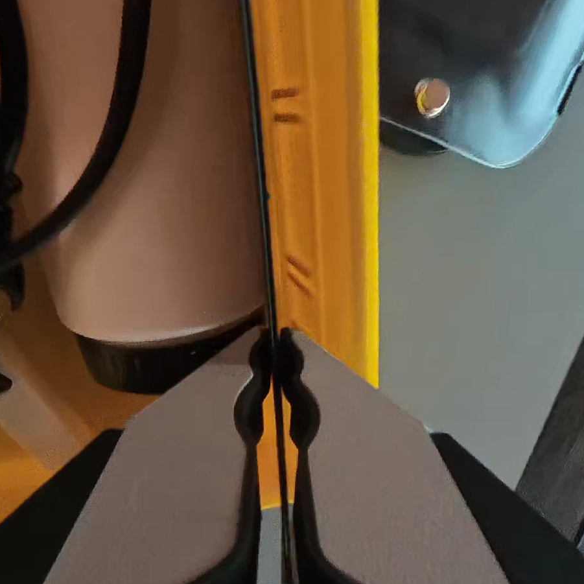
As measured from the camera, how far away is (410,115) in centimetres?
20.8

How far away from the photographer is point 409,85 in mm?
206

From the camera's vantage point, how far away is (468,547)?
0.069 m

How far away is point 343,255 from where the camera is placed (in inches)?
5.21

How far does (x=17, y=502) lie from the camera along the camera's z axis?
197mm
